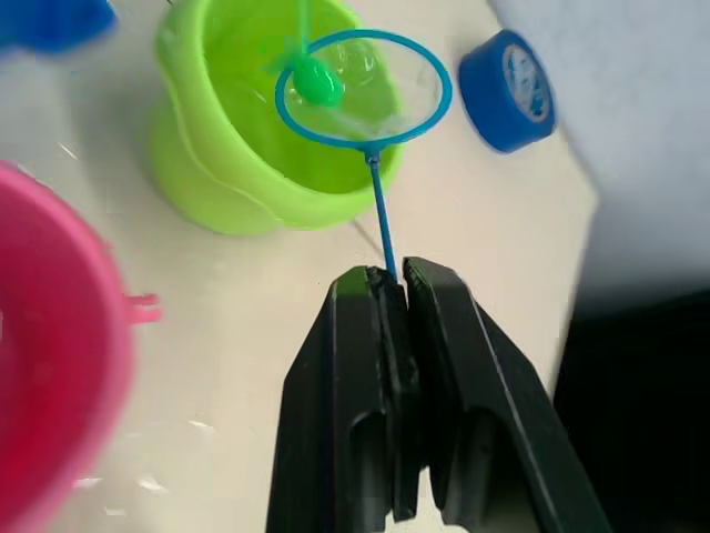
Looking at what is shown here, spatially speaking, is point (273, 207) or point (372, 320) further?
point (273, 207)

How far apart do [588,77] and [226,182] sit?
58.1cm

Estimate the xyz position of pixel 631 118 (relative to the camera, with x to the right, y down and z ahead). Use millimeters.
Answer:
(381, -198, 587)

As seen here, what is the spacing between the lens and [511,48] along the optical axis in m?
0.450

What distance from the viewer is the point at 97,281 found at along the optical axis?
13.8 centimetres

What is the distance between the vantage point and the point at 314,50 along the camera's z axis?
0.581 ft

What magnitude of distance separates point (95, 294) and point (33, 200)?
1.30 inches

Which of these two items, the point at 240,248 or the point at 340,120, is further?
the point at 240,248

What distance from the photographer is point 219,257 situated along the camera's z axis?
0.800 ft

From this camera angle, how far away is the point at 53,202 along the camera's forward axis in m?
0.129

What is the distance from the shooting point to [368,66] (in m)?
0.192

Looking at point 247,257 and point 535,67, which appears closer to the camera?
point 247,257

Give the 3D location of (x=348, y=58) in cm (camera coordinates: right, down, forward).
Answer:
(-0.2, -8.7, 18.5)

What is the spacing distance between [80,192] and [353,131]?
0.140 m

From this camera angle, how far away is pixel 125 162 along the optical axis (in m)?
0.223

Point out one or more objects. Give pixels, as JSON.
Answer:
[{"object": "green bucket", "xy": [250, 146]}, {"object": "net", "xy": [365, 90]}]

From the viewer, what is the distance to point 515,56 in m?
0.451

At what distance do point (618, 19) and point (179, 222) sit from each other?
0.573 m
